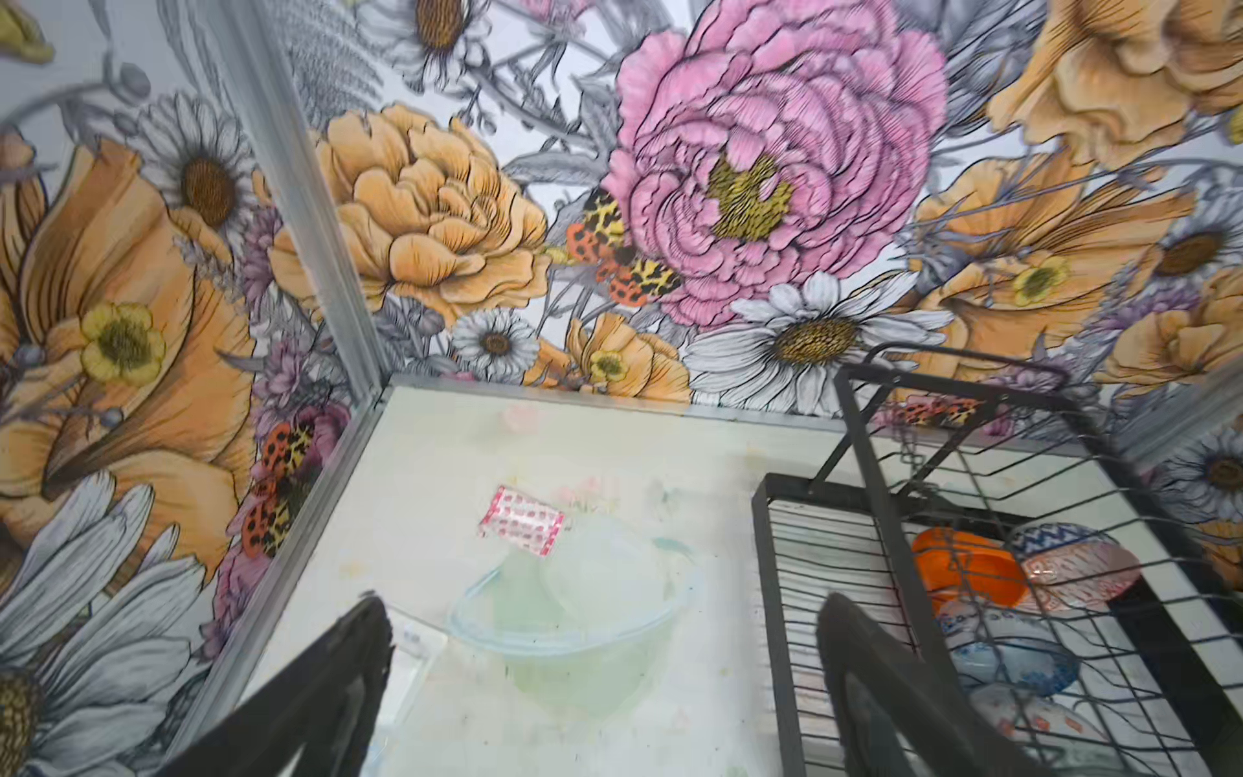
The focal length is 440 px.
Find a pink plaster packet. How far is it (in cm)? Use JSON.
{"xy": [520, 519], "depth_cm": 52.3}
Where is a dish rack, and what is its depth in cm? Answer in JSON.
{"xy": [817, 524], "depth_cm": 54.6}
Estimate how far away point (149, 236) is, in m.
0.34
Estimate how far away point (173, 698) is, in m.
0.40
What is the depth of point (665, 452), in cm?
60.9
